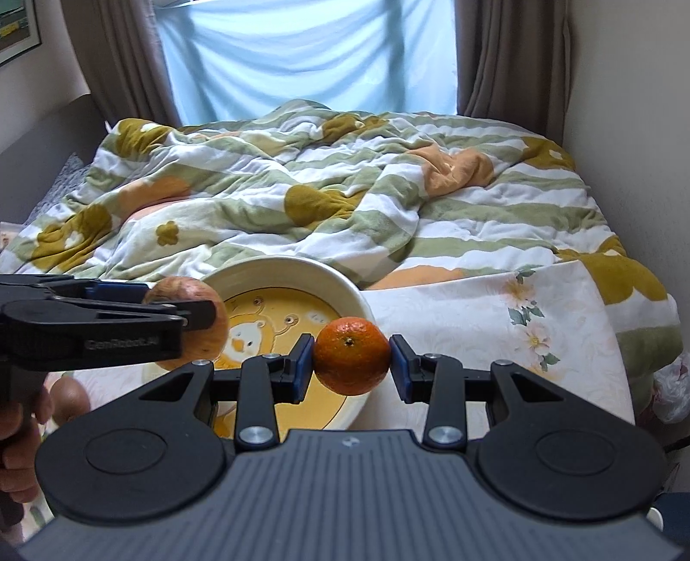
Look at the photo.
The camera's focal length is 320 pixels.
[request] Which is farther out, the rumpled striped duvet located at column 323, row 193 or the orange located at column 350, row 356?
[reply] the rumpled striped duvet
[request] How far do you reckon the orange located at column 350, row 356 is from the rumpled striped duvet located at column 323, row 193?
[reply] 58.3 cm
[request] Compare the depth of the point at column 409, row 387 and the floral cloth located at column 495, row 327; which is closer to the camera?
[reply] the point at column 409, row 387
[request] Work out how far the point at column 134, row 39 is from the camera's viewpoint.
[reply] 84.1 cm
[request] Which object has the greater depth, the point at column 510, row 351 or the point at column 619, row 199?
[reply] the point at column 619, row 199
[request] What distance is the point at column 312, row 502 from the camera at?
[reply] 4.2 cm
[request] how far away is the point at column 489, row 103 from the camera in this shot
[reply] 102.2 cm
